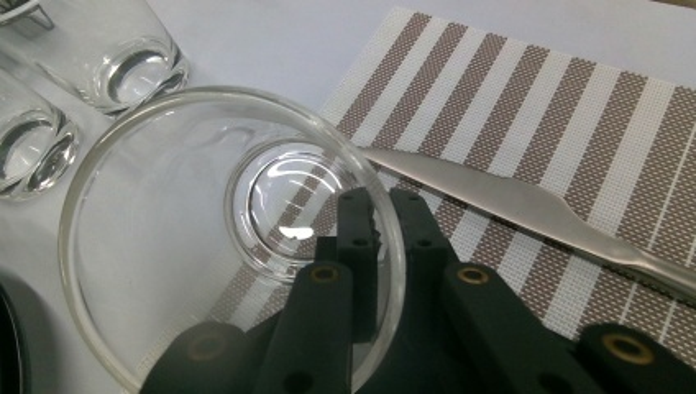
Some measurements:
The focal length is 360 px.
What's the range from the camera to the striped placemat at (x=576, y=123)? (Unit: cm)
About 16.7 cm
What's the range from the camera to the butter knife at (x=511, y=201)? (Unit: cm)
About 15.7 cm
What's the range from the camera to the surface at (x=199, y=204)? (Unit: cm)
About 16.9 cm
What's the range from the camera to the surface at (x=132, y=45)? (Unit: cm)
About 21.0 cm
